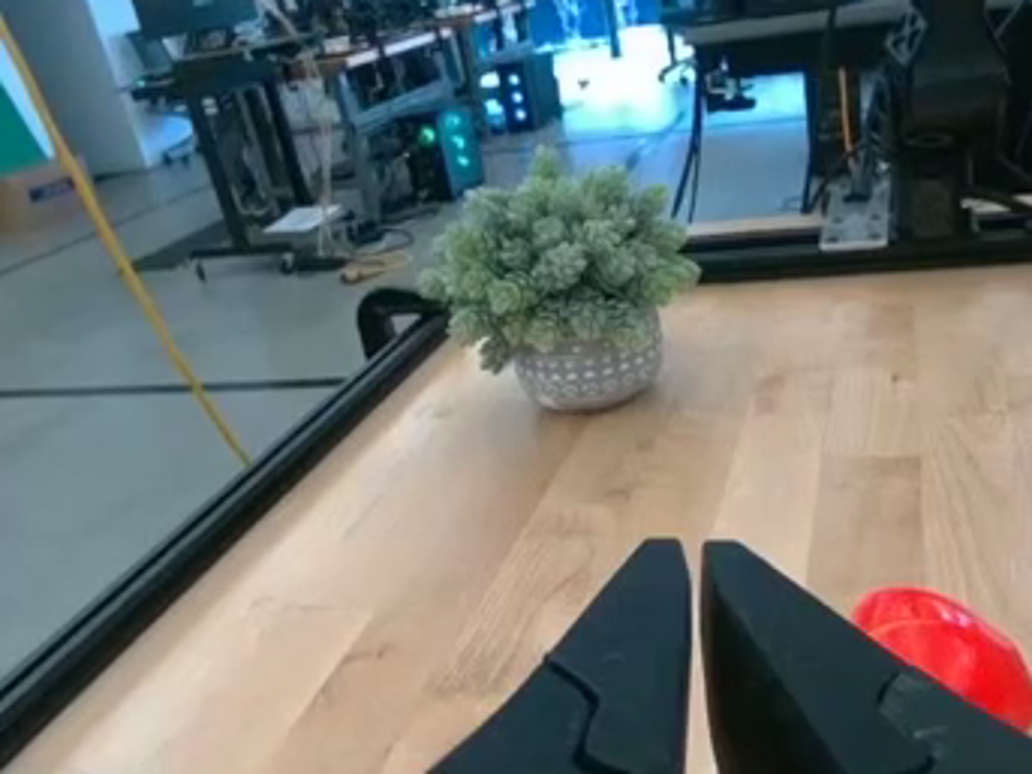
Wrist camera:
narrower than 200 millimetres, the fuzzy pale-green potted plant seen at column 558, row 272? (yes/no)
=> Yes.
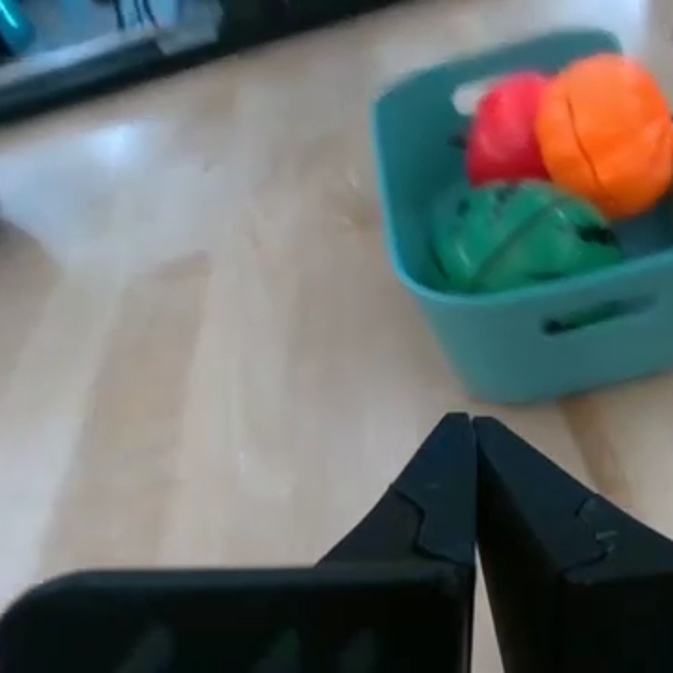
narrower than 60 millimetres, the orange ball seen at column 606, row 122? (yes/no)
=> Yes.
